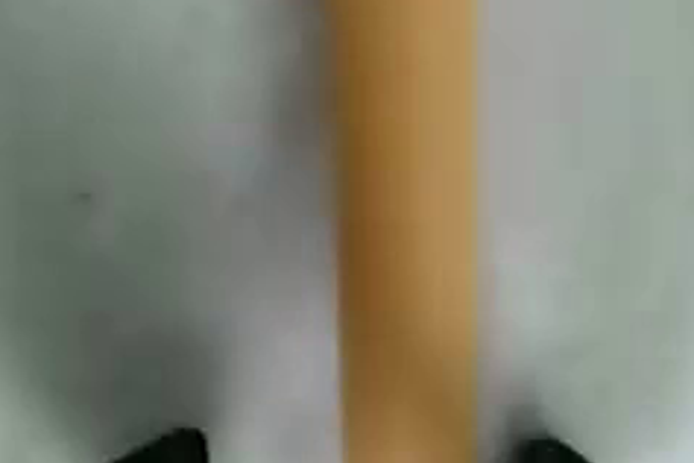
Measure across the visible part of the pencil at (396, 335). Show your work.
True size ~ 1.2 cm
Opposite edges: (340, 336), (472, 335)
Size in the image = sqrt((472 - 340)**2 + (336 - 335)**2) = 132 px
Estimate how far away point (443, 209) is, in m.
0.119
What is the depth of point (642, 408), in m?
0.132
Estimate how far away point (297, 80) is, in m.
0.123
